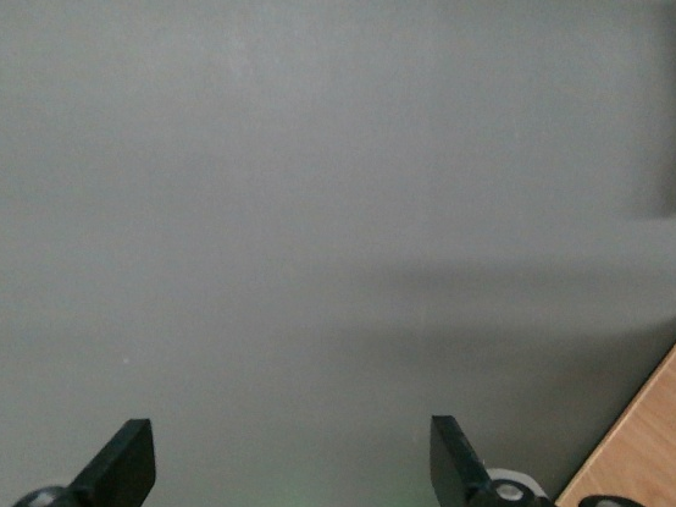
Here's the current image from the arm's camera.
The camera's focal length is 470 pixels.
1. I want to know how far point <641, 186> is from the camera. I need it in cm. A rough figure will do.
Looks like 53 centimetres.
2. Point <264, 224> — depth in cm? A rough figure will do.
55 centimetres from the camera.
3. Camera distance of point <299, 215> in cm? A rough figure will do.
The depth is 55 centimetres.
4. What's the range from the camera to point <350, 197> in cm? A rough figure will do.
Estimated at 54 centimetres.
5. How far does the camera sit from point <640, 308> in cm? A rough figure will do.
Depth: 56 centimetres.
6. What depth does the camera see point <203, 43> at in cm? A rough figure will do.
51 centimetres, roughly.
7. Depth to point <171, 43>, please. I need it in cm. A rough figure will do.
Its depth is about 51 centimetres.
